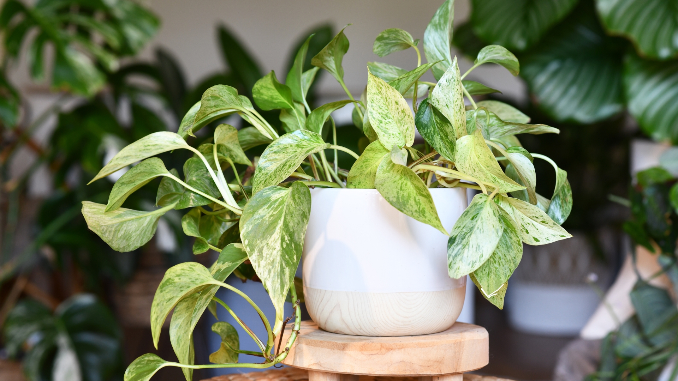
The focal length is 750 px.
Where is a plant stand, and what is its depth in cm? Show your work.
Pixel: (388, 353)
Edge pixels: (283, 361), (488, 353)
Span in the image = √((488 − 283)² + (361 − 353)²) = 205 px
Real span ≈ 17.8 cm
Distance = focal length × real span ÷ span in the image = 750 × 17.8 ÷ 205 = 65.1 cm
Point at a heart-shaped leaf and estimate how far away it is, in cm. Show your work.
Pixel: (277, 238)
Edge pixels: (274, 333), (278, 186)
Span in the image = √((278 − 274)² + (333 − 186)²) = 147 px
Real span ≈ 11.7 cm
Distance = focal length × real span ÷ span in the image = 750 × 11.7 ÷ 147 = 59.7 cm
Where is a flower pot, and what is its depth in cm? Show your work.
Pixel: (380, 265)
Edge pixels: (306, 236), (462, 297)
Span in the image = √((462 − 306)² + (297 − 236)²) = 168 px
Real span ≈ 14.8 cm
Distance = focal length × real span ÷ span in the image = 750 × 14.8 ÷ 168 = 66.1 cm
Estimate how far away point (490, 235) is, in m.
0.587
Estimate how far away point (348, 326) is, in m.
0.665
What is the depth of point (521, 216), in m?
0.634
